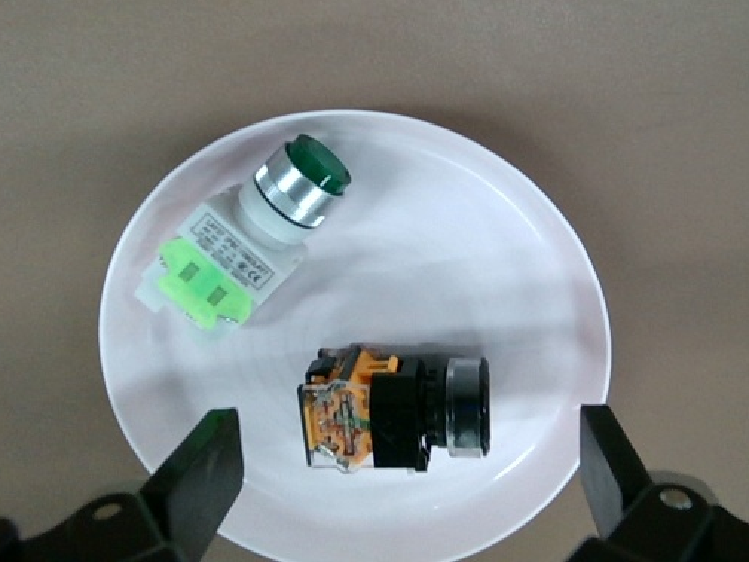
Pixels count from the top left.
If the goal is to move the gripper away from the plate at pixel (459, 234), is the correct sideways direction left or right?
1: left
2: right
1
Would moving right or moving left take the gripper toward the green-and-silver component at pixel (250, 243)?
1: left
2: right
1
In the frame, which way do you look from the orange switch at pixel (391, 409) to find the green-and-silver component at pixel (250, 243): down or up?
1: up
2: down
1
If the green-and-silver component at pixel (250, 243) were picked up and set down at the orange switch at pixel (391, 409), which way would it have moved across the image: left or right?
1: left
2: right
2
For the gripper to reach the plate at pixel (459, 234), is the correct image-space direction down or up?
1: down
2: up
2
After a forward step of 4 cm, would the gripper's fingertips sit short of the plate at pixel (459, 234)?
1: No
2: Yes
2
